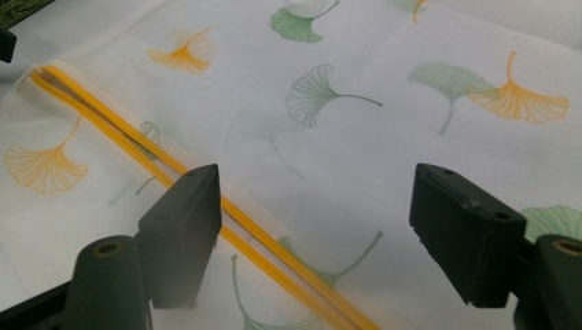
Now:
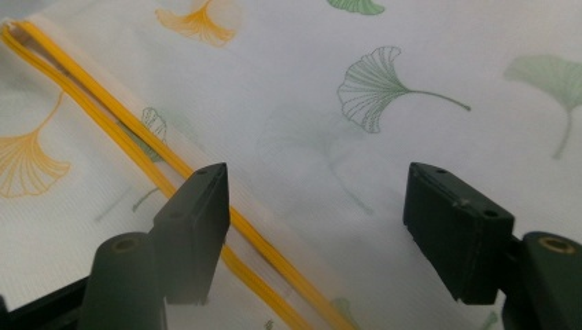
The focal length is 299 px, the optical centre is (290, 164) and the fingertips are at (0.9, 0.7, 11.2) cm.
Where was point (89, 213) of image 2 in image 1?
[104, 200]
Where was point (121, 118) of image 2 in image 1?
[125, 131]
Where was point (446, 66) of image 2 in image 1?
[366, 76]
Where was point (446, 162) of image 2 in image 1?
[364, 145]
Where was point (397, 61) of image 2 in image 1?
[330, 74]
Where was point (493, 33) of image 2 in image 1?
[401, 50]
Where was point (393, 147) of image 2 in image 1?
[325, 136]
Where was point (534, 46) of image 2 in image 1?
[430, 57]
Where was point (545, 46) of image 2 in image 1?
[438, 56]
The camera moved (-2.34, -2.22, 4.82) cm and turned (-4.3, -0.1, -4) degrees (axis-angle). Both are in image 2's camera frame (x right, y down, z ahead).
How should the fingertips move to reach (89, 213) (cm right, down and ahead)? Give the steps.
Same point in image 1: (104, 200)
Lens distortion: small
With the camera's turn undone = (104, 200) rotated by (4.3, 0.1, 4) degrees = (104, 164)
Disparity in y = 164 − 213 = -49 px
Pixels from centre = 164 − 164 = 0 px
Depth = (focal length × move down − pixels from centre × move ahead) ÷ disparity = (299 × (-2.22) − 0 × 4.82) ÷ (-49) = (-663.78 − 0) ÷ (-49) = -663.78 ÷ (-49) = 13.5 cm
Right of the camera = (x − centre x) × depth ÷ focal length = (89 − 290) × 13.5 ÷ 299 = -9.1 cm
Down from the camera = (y − centre y) × depth ÷ focal length = (213 − 164) × 13.5 ÷ 299 = 2.2 cm
Offset = (right, down, depth) − fingertips = (-9.1, 2.2, 13.5) − (0.9, 0.7, 11.2) = (-10.0, 1.5, 2.3) cm
Between the fingers? no
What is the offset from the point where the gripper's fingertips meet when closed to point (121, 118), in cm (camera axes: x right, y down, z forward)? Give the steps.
Same point in image 1: (125, 131)
Lens distortion: small
With the camera's turn undone = (125, 131) rotated by (4.3, 0.1, 4) degrees = (127, 96)
Disparity in y = 96 − 118 = -22 px
Pixels from centre = 96 − 164 = -68 px
Depth = (focal length × move down − pixels from centre × move ahead) ÷ disparity = (299 × (-2.22) − (-68) × 4.82) ÷ (-22) = (-663.78 − (-327.76)) ÷ (-22) = -336.02 ÷ (-22) = 15.3 cm
Right of the camera = (x − centre x) × depth ÷ focal length = (121 − 290) × 15.3 ÷ 299 = -8.6 cm
Down from the camera = (y − centre y) × depth ÷ focal length = (118 − 164) × 15.3 ÷ 299 = -2.4 cm
Offset = (right, down, depth) − fingertips = (-8.6, -2.4, 15.3) − (0.9, 0.7, 11.2) = (-9.5, -3.1, 4.1) cm
Between the fingers? no
